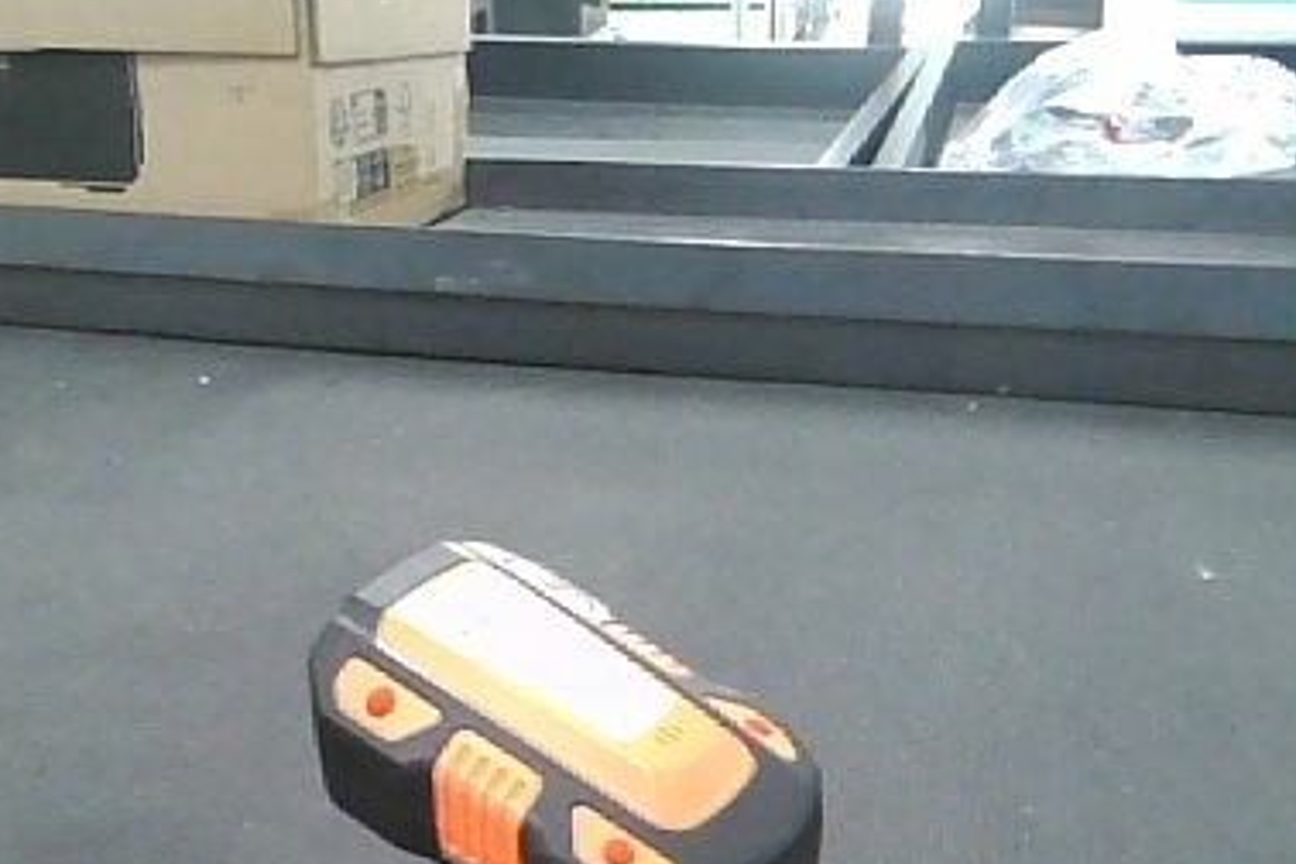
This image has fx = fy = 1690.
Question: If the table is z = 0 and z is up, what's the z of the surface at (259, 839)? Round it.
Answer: ~0 centimetres

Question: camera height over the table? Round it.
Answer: ~36 centimetres

